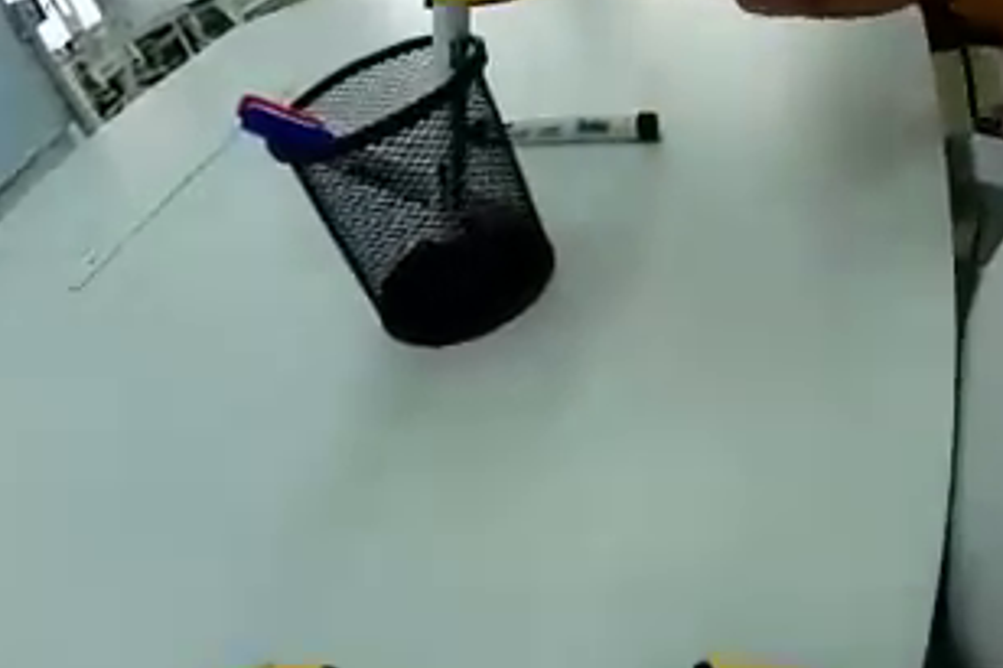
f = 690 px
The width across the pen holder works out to 0.07 metres.
